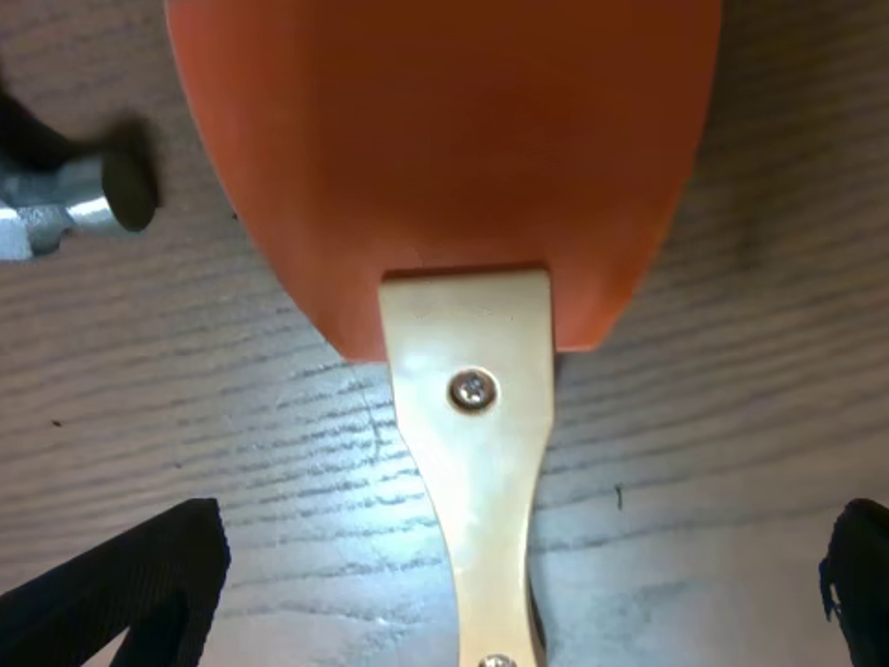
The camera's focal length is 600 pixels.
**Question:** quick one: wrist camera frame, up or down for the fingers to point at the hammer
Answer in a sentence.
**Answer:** Pointing the TCP at the hammer means moving it in the image up.

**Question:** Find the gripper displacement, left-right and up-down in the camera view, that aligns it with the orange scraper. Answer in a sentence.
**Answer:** To face the orange scraper head-on, the hand should translate 0.010 meters to the left and 0.058 meters up.

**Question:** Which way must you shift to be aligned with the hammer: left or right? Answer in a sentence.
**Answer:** In this image, the hammer sits on the gripper's left.

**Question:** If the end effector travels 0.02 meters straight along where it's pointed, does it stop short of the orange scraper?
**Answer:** Yes

